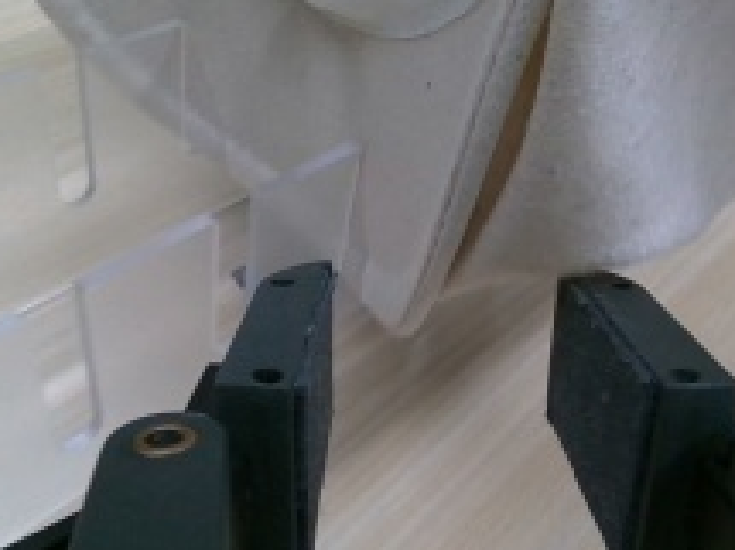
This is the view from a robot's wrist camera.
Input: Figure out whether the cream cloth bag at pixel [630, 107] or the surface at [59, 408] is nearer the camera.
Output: the cream cloth bag at pixel [630, 107]
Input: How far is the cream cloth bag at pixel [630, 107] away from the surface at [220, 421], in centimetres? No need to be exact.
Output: approximately 8 centimetres
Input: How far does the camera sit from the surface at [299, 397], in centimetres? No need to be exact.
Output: approximately 8 centimetres
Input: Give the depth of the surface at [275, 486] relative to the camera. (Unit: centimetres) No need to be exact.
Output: approximately 8 centimetres
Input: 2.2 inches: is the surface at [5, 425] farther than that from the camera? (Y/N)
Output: Y
